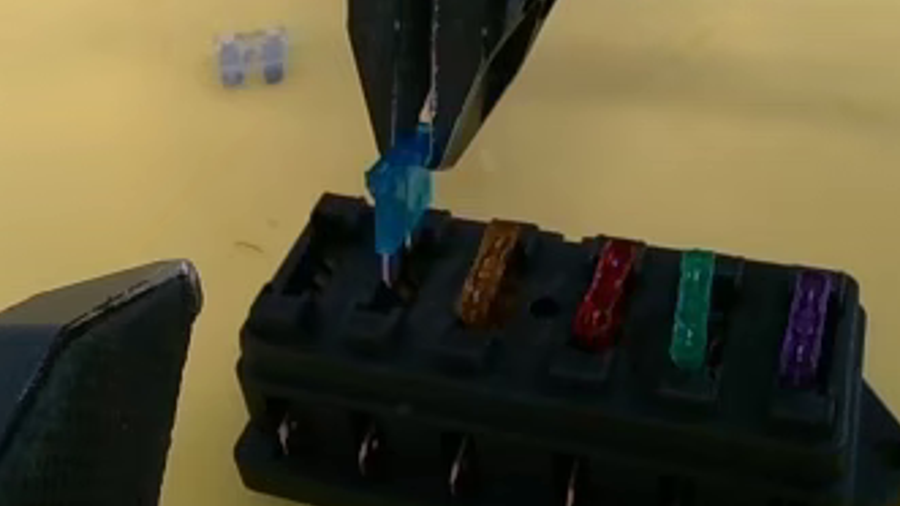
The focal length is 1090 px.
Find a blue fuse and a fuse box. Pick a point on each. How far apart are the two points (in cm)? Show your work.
Blue fuse: at (401, 202), depth ≈ 16.6 cm
Fuse box: at (556, 420), depth ≈ 14.6 cm
Difference in the image plane ≈ 3.7 cm
Depth difference = 16.6 − 14.6 = 2.0 cm
Total distance = √(difference in the image plane² + depth difference²) = √(3.7² + 2.0²) = 4.2 cm
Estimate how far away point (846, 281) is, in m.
0.158
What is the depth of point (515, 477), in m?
0.155
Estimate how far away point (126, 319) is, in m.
0.085
